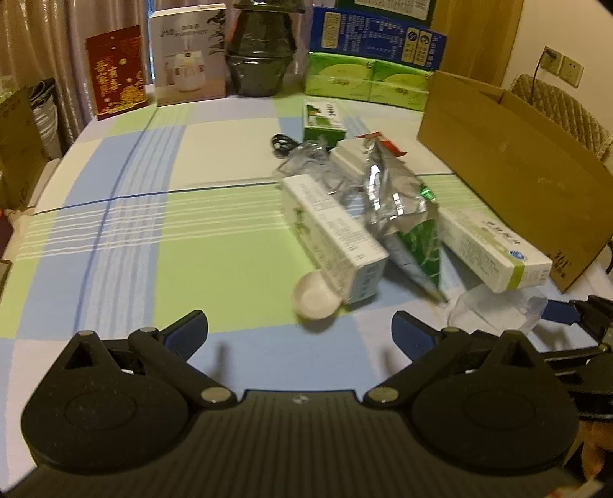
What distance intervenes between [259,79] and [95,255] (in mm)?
399

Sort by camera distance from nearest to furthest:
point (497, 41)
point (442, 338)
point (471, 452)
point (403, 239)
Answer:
point (471, 452) < point (442, 338) < point (403, 239) < point (497, 41)

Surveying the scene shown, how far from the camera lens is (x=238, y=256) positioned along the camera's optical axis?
23.5 centimetres

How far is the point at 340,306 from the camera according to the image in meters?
0.210

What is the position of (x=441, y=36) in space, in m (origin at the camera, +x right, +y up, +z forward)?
(0.281, 0.414, 0.406)

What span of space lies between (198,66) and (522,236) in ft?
1.842

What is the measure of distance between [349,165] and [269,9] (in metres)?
0.311

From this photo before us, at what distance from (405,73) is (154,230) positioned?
52.7cm

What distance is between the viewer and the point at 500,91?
387mm

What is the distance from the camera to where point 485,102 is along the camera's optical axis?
0.275m

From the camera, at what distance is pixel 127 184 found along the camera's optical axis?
0.288m

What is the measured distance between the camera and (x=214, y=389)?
6.2cm

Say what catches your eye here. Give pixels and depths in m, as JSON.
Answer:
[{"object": "blue box", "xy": [377, 40], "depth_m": 0.425}, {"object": "small white dish", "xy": [316, 297], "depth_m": 0.211}, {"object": "humidifier box", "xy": [188, 54], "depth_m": 0.385}, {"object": "red card", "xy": [115, 69], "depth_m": 0.347}, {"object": "open brown cardboard box", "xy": [513, 169], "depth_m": 0.268}, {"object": "checked tablecloth", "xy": [153, 215], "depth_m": 0.260}]

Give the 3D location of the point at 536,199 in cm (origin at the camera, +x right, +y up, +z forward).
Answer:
(27.5, 5.2, 24.5)

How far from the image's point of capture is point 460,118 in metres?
0.325

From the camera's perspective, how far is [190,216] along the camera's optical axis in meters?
0.262

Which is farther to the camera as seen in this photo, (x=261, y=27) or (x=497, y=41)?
(x=497, y=41)

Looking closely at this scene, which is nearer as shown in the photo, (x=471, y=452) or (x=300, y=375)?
(x=471, y=452)
